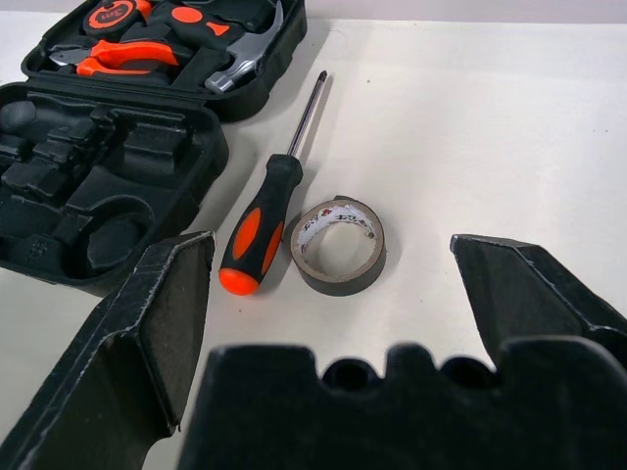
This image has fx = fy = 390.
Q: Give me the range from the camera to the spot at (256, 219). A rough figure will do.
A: 21cm
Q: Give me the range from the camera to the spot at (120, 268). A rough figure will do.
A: 21cm
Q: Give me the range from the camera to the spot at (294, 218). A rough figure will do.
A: 23cm
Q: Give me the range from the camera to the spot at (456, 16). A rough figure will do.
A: 29cm
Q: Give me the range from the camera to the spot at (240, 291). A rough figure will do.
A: 20cm
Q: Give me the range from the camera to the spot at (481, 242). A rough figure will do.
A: 9cm
